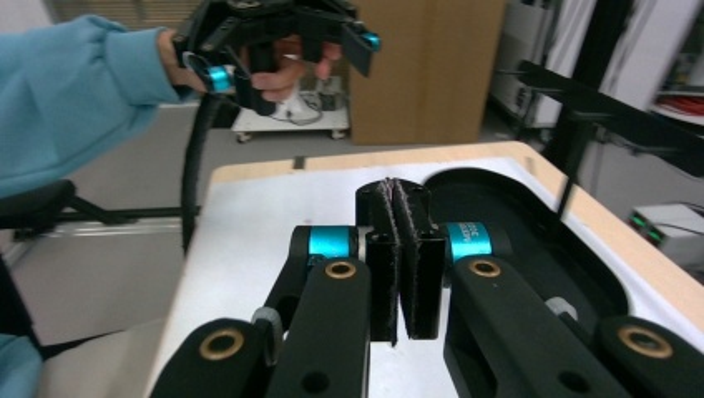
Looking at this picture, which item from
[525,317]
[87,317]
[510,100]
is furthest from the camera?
[510,100]

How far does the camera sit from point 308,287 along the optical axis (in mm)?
65

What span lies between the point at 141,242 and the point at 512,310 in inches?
76.57

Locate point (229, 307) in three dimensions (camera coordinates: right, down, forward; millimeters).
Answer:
(-128, 116, 380)

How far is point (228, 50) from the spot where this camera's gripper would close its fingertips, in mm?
184

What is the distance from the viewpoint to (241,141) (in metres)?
2.504

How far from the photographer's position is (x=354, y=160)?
2.207 ft

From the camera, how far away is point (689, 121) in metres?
2.057

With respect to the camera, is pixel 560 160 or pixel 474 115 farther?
pixel 474 115

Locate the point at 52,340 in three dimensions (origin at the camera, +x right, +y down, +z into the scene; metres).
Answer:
(-1.056, 0.503, 1.265)

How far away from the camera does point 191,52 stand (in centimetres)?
23.9

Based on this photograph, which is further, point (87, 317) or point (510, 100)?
point (510, 100)

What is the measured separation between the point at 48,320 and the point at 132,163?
4.147 ft

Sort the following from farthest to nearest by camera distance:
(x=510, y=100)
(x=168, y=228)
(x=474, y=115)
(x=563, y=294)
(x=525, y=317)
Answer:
(x=510, y=100) > (x=474, y=115) > (x=168, y=228) > (x=563, y=294) > (x=525, y=317)

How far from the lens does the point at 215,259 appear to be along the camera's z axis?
1.450 feet

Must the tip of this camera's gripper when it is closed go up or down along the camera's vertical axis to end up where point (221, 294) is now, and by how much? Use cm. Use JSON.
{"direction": "down", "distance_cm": 9.9}

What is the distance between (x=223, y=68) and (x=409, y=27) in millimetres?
1761

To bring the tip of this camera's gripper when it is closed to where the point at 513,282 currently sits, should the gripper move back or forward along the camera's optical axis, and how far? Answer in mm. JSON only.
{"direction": "back", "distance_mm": 47}

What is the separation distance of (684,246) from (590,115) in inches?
55.25

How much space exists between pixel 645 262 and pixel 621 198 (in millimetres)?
1651

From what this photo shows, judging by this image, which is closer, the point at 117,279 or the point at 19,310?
the point at 19,310

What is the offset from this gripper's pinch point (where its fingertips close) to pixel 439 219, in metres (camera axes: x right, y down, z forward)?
(0.109, 0.022, 0.375)

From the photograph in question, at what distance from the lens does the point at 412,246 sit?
8.2cm

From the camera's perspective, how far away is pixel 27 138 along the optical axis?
328 millimetres

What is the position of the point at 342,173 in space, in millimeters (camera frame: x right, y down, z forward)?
(-14, -42, 600)

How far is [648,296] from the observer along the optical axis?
0.372 metres

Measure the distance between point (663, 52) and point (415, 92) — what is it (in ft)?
4.759
